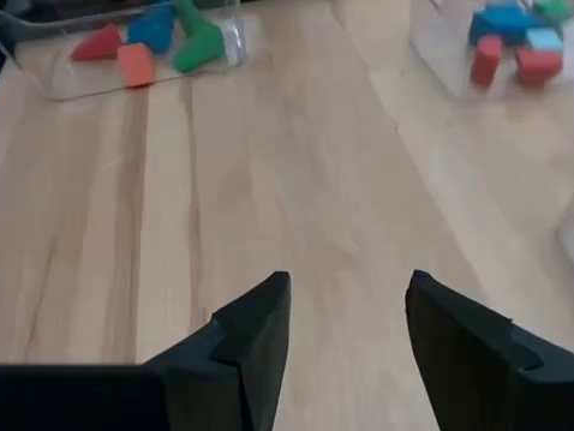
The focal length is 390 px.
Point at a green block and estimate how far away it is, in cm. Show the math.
Position in the image: (202, 49)
Edge pixels: (174, 56), (221, 35)
Size in the image = √((221 - 174)² + (56 - 35)²) = 51 px
True size ≈ 5.8 cm
Distance from the camera = focal length × true size / size in the image = 390 × 5.8 / 51 = 44.4 cm
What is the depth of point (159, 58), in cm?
43.6
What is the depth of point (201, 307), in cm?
26.8
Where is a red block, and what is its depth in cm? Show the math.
Position in the image: (99, 48)
Edge pixels: (82, 61), (119, 35)
Size in the image = √((119 - 82)² + (61 - 35)²) = 45 px
True size ≈ 4.9 cm
Distance from the camera = focal length × true size / size in the image = 390 × 4.9 / 45 = 42.5 cm
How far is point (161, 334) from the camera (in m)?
0.26
